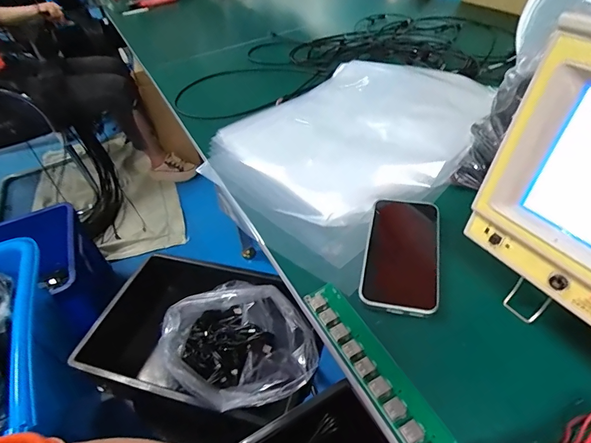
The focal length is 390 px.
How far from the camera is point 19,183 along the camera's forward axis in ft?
6.242

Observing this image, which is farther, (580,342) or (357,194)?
(357,194)

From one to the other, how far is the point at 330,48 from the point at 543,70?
74.6cm

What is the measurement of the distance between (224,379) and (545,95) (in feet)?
1.789

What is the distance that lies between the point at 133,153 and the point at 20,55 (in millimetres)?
669

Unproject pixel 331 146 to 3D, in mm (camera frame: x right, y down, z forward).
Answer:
(53, -110, 565)

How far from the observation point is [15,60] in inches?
54.74

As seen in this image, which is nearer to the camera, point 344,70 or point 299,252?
point 299,252

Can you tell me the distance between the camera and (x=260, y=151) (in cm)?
60.4

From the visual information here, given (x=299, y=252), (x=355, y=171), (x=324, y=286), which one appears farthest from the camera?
(x=355, y=171)

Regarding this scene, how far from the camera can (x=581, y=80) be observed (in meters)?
0.233

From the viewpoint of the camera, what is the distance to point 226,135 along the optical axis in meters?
0.659

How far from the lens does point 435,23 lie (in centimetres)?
100.4

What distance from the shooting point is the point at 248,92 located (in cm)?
85.6

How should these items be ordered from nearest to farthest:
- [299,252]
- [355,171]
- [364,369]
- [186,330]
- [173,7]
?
[364,369] < [299,252] < [355,171] < [186,330] < [173,7]

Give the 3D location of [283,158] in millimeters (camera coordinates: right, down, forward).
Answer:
(-17, -94, 572)

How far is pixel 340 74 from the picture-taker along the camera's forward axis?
2.499ft

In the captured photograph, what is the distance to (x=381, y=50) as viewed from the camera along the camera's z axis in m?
0.863

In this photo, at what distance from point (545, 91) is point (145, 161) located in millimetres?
1896

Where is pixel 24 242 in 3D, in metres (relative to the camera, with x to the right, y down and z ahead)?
(-0.559, 0.044, 0.795)

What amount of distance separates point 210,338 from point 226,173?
292mm

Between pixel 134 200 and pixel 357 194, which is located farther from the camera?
pixel 134 200

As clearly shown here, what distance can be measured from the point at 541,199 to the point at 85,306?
118.0cm
